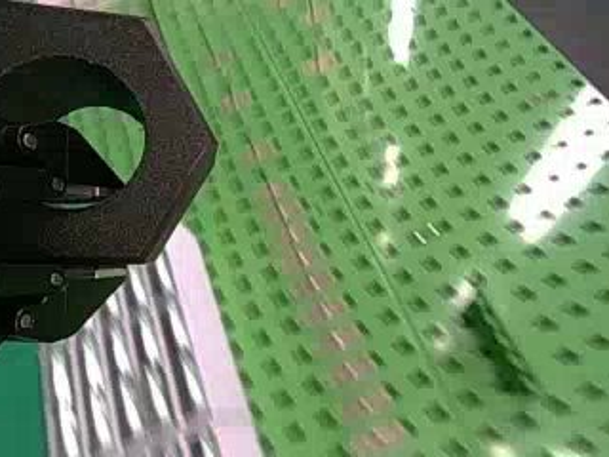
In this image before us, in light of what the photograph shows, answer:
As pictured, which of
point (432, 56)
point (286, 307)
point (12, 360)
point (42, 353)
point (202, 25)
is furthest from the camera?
point (202, 25)

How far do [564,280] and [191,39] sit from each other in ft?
3.08

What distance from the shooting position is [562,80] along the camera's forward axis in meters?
0.76

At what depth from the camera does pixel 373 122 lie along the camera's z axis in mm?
799

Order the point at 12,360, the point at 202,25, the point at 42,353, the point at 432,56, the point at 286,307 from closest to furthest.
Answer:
1. the point at 12,360
2. the point at 42,353
3. the point at 286,307
4. the point at 432,56
5. the point at 202,25

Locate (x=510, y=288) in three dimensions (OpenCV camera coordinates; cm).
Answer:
(31.1, 9.1, 62.6)

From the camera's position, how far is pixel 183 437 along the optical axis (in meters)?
0.47

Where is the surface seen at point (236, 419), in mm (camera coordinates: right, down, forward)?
(-91, 258, 546)

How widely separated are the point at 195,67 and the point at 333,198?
1.626 feet

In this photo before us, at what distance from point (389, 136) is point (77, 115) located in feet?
2.40

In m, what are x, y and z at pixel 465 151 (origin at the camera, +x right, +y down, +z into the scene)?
(0.284, -0.137, 0.737)

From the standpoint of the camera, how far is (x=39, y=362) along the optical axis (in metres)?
0.54

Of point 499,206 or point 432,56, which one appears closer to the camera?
point 499,206

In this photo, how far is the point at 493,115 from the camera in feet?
2.49

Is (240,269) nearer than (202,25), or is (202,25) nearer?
(240,269)

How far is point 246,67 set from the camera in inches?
36.37

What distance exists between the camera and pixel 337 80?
33.80 inches

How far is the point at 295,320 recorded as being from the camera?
2.169 feet

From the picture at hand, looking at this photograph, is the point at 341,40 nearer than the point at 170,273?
No

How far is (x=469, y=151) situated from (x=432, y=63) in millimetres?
221

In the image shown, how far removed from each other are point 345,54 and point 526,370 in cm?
68.9

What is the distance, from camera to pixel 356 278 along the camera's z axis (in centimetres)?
67.4

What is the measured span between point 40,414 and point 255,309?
12.87 inches
